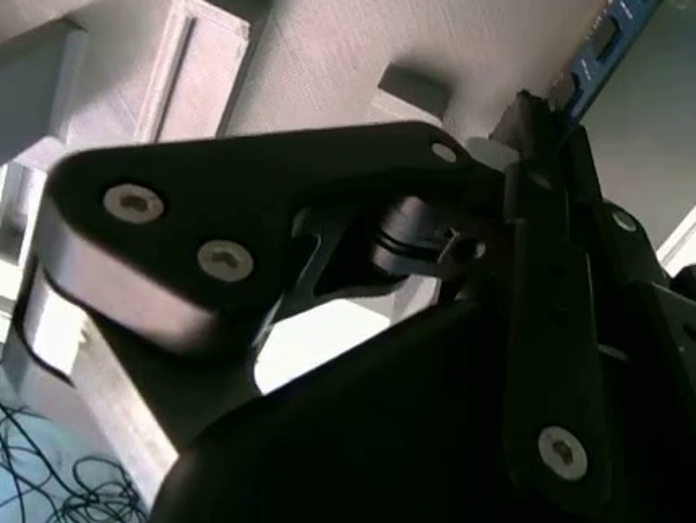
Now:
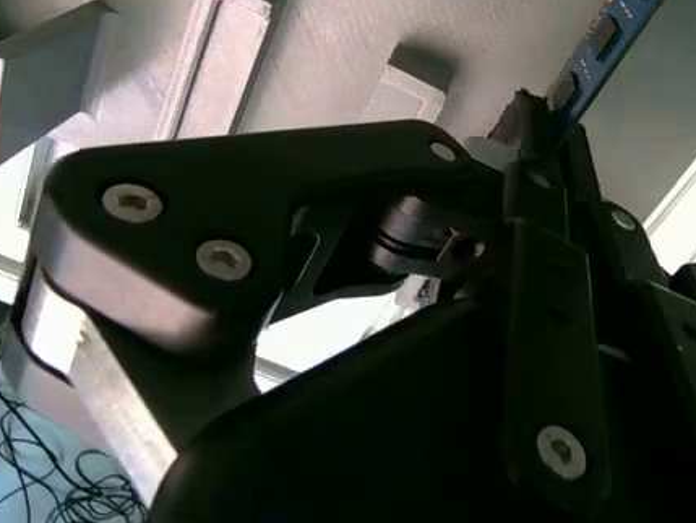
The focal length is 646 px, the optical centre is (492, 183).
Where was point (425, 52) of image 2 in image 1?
[419, 74]
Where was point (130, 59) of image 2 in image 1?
[101, 80]
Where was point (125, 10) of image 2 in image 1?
[94, 28]
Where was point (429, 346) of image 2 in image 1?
on the gripper
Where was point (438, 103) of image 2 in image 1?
hidden
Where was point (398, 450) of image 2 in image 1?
on the gripper
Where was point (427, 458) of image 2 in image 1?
on the gripper
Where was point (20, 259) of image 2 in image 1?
out of view
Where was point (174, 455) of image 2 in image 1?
on the gripper
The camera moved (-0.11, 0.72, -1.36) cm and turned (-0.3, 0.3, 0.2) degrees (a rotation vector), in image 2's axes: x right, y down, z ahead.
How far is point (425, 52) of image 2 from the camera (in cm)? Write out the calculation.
Same point in image 1: (419, 74)
Lens distortion: small
With the camera's turn undone = (419, 74) rotated by (0.3, -0.3, -0.2) degrees = (415, 71)
Shift in y = 71 - 52 = 19 px
Pixels from centre = 71 - 183 = -112 px
Depth = (focal length * move down - pixels from centre * move ahead) / shift = (646 * 0.72 - (-112) * (-1.36)) / 19 = (465.12 - 152.32) / 19 = 312.8 / 19 = 16.5 cm
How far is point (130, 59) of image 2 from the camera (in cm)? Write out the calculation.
Same point in image 1: (101, 80)
Lens distortion: small
With the camera's turn undone = (101, 80) rotated by (0.3, -0.3, -0.2) degrees = (96, 78)
Shift in x = 96 - 130 = -34 px
Pixels from centre = 96 - 492 = -396 px
Depth = (focal length * move right - pixels from centre * move ahead) / shift = (646 * (-0.11) - (-396) * (-1.36)) / (-34) = (-71.06 - 538.56) / (-34) = -609.62 / (-34) = 17.9 cm
